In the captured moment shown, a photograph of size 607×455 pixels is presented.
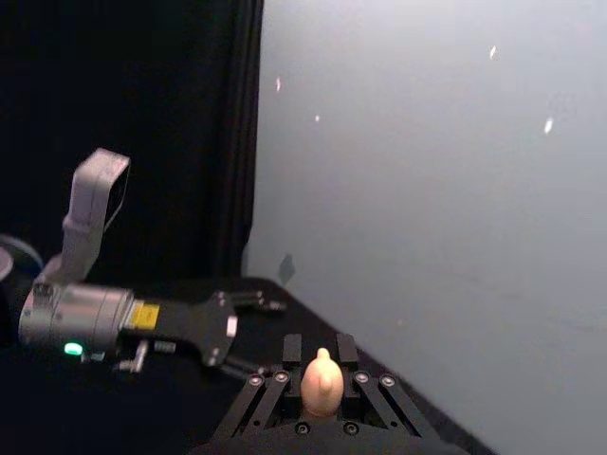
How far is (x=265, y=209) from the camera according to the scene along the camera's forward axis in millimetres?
917

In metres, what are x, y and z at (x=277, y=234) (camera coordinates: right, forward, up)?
(-0.055, 0.860, -0.016)

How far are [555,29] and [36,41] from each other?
2.914 ft

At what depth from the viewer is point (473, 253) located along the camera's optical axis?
44.4 cm

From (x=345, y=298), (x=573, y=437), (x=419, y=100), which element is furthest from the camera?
(x=345, y=298)

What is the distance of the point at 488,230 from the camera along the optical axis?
0.428 meters

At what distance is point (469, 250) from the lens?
45.0cm

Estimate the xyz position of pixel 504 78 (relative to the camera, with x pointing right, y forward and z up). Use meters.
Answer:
(0.225, 0.411, 0.167)

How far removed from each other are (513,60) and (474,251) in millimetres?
216

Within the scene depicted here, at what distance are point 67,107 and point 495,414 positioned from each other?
0.941m

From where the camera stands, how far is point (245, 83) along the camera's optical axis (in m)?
0.927

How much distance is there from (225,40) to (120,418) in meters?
0.848

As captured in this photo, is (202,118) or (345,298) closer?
(345,298)

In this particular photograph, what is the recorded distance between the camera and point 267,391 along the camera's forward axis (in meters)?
0.125

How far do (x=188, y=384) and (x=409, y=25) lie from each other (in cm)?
57.2

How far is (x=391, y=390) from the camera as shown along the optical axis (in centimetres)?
13.0

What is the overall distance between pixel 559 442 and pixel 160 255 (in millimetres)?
862

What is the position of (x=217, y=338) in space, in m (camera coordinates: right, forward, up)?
(-0.073, 0.326, -0.097)

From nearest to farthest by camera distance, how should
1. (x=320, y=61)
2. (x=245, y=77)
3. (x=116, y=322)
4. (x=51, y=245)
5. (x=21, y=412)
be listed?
(x=116, y=322), (x=21, y=412), (x=320, y=61), (x=51, y=245), (x=245, y=77)

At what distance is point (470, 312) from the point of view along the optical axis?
0.448 meters

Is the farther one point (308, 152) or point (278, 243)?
point (278, 243)

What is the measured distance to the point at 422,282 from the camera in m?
0.509
